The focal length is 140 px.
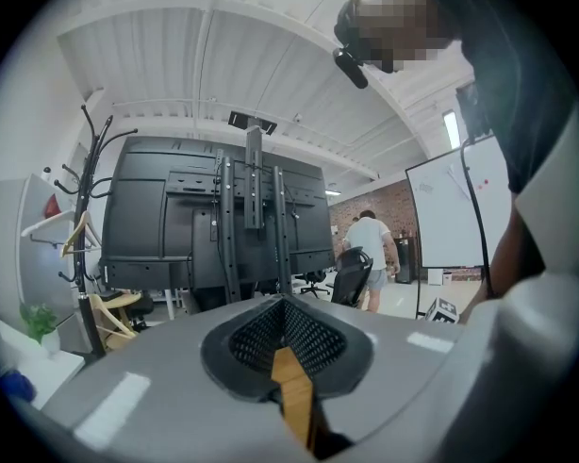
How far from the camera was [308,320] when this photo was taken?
0.268 ft

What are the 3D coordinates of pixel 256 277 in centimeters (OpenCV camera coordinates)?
(-13.5, 19.3, 57.0)

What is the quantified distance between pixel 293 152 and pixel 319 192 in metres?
2.113

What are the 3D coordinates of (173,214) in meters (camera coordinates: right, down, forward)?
(-0.455, -0.064, 0.462)

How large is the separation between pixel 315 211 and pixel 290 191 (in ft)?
0.797

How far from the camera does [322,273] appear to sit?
274.9 cm

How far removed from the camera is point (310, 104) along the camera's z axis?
153.1cm

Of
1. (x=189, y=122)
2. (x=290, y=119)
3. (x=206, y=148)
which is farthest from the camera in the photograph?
(x=290, y=119)

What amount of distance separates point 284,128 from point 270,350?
2.614 m

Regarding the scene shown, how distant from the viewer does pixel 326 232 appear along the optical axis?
865 millimetres

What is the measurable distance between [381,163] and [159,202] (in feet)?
14.197

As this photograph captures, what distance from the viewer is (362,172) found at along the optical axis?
3.253 metres

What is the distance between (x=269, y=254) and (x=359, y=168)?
361.7 centimetres

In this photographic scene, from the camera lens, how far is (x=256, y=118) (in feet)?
1.994

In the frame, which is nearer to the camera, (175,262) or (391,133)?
(175,262)

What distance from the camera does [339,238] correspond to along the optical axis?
15.105 feet

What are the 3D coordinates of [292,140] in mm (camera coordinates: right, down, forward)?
(62, -1626, 2258)

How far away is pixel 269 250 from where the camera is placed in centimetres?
61.7

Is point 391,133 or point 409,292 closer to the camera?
point 391,133

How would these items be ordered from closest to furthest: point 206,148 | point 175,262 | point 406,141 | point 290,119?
point 175,262 < point 206,148 < point 290,119 < point 406,141

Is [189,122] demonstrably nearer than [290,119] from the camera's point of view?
Yes

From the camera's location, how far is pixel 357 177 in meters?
3.711

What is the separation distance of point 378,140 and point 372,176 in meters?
1.395
